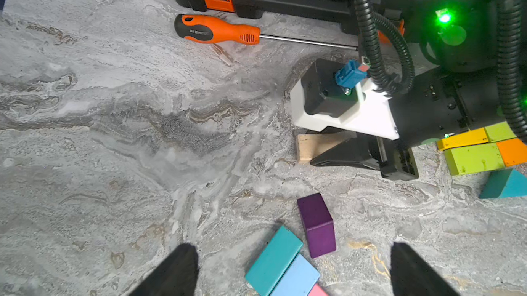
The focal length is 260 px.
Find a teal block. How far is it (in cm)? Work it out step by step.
Location: (274, 260)
Edges: (261, 253), (285, 271)
Span in pixels = sqrt((285 - 261)**2 + (271 - 253)**2) = 30 px
Real span ~ 3.0 cm
Distance = focal length * real span / span in pixels = 260 * 3.0 / 30 = 26.0 cm
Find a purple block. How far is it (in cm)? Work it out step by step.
Location: (316, 224)
Edges: (304, 228), (333, 221)
Span in pixels = sqrt((333 - 304)**2 + (228 - 221)**2) = 30 px
Real span ~ 3.0 cm
Distance = focal length * real span / span in pixels = 260 * 3.0 / 30 = 26.0 cm
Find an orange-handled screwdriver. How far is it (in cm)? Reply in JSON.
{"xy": [217, 30], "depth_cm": 33.0}
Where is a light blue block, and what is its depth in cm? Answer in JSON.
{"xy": [290, 291], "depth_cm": 25.5}
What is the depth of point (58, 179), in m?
0.29
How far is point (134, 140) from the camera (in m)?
0.30
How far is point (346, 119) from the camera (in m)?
0.19
